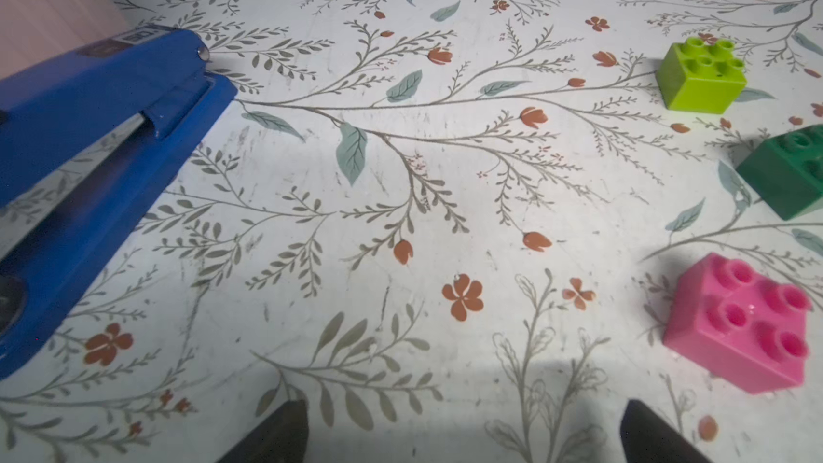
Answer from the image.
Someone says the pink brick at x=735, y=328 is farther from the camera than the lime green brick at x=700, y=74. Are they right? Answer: No.
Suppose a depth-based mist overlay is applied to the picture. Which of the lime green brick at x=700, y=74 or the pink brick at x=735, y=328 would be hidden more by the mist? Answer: The lime green brick.
